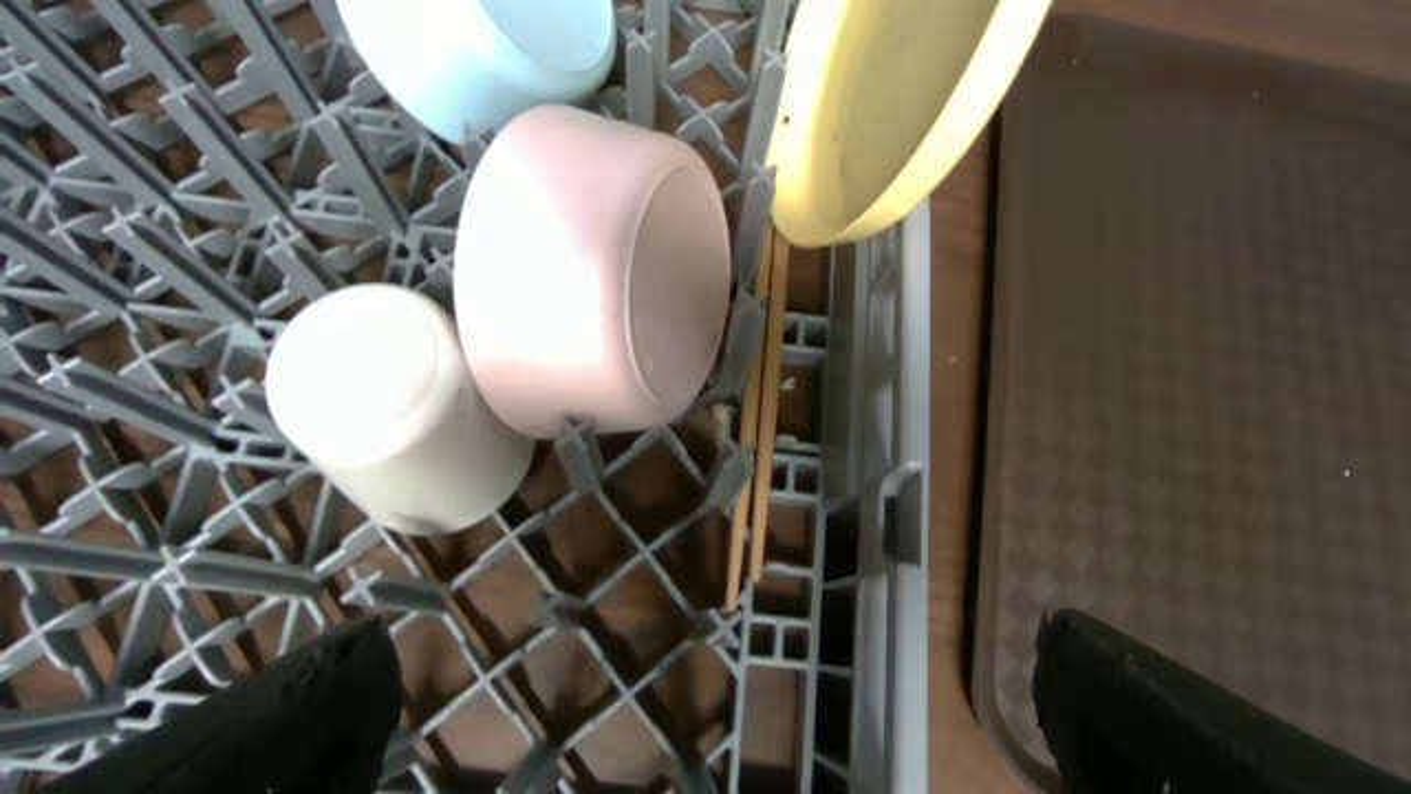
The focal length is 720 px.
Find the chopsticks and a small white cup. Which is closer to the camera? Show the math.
Chopsticks: pixel (757, 420), depth ≈ 30.9 cm
Small white cup: pixel (380, 409), depth ≈ 20.6 cm
Depths: 20.6 < 30.9
Answer: small white cup
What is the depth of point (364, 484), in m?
0.22
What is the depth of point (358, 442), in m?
0.20
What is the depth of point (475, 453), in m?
0.24
